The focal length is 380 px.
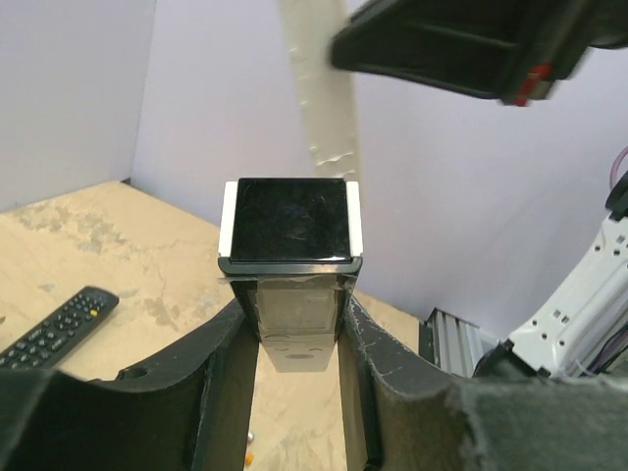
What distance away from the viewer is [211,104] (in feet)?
2.513

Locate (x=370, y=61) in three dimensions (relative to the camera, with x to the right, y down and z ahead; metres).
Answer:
(0.023, -0.081, 0.175)

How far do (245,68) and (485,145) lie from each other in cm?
46.3

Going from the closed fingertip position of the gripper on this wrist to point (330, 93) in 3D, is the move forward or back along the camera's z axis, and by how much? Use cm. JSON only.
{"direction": "forward", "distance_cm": 3.7}

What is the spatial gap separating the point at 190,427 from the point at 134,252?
0.622 metres

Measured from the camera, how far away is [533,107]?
2.047 ft

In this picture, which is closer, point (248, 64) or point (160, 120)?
point (248, 64)

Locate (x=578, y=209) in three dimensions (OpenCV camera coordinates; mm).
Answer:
(452, -51, 662)

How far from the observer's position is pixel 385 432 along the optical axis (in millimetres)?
57

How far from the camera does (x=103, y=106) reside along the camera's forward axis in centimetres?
70.3

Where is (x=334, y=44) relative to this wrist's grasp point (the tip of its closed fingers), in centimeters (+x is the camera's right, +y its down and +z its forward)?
(1.4, -11.1, 2.1)

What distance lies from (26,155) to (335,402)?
60.3 cm

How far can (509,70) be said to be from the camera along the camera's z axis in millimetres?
171

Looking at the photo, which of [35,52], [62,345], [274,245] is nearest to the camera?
[274,245]

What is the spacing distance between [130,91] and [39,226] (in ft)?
1.055

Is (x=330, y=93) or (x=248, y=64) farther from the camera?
(x=248, y=64)

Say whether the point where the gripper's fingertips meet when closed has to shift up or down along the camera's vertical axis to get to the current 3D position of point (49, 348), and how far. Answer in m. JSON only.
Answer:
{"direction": "down", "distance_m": 0.092}

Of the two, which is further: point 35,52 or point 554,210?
point 554,210

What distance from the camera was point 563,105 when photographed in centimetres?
61.3

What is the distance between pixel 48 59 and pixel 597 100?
0.847 meters

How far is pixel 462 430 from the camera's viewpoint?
3.5 centimetres

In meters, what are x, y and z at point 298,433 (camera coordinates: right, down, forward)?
(-0.025, 0.226, 0.442)

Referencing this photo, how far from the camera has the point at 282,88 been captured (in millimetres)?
720

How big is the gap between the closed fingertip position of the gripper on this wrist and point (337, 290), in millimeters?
64

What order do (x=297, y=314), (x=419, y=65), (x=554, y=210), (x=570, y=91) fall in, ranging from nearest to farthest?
1. (x=297, y=314)
2. (x=419, y=65)
3. (x=570, y=91)
4. (x=554, y=210)

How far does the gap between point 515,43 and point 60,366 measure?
1.619 ft

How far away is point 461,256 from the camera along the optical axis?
746 mm
